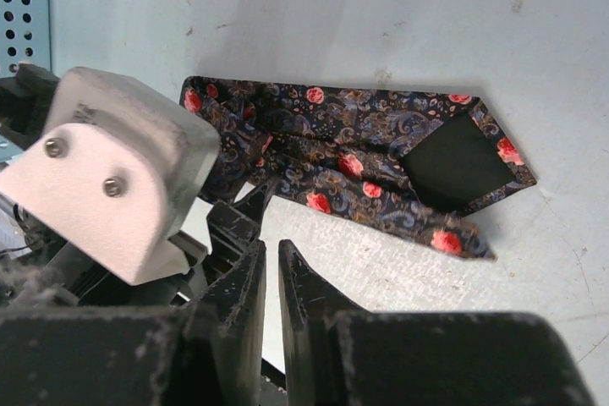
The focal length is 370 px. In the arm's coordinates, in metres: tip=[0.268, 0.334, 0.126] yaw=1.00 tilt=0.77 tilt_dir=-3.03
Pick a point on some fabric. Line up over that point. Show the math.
Fabric: pixel (354, 144)
Where the gripper would land: (358, 186)
Offset right in the picture ≈ -0.006 m
Offset up in the picture ≈ 0.027 m
Picture right, in the arm's axes = (cos(yaw), sin(yaw)) = (cos(1.00), sin(1.00)) = (0.540, 0.841)
Picture up, in the arm's axes = (-sin(yaw), cos(yaw)) = (-0.841, 0.540)
Move = offset right * picture right + offset up * picture up = -0.006 * (0.540, 0.841) + 0.027 * (-0.841, 0.540) = (-0.026, 0.010) m
New position = tip + move = (0.268, 0.334) + (-0.026, 0.010) = (0.242, 0.344) m
Distance to move = sqrt((-0.026)^2 + 0.010^2) = 0.028 m
Lined up before moving (within 0.02 m)? 0.028 >= 0.02, so no
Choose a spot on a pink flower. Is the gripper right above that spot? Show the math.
Pink flower: pixel (509, 154)
Where the gripper would land: (358, 186)
Offset right in the picture ≈ 0.080 m
Offset up in the picture ≈ 0.027 m
Picture right, in the arm's axes = (cos(yaw), sin(yaw)) = (cos(1.00), sin(1.00)) = (0.540, 0.841)
Picture up, in the arm's axes = (-sin(yaw), cos(yaw)) = (-0.841, 0.540)
Move = offset right * picture right + offset up * picture up = 0.080 * (0.540, 0.841) + 0.027 * (-0.841, 0.540) = (0.020, 0.082) m
New position = tip + move = (0.268, 0.334) + (0.020, 0.082) = (0.288, 0.416) m
Distance to move = sqrt(0.020^2 + 0.082^2) = 0.084 m
Lined up (within 0.02 m)? 0.084 >= 0.02, so no
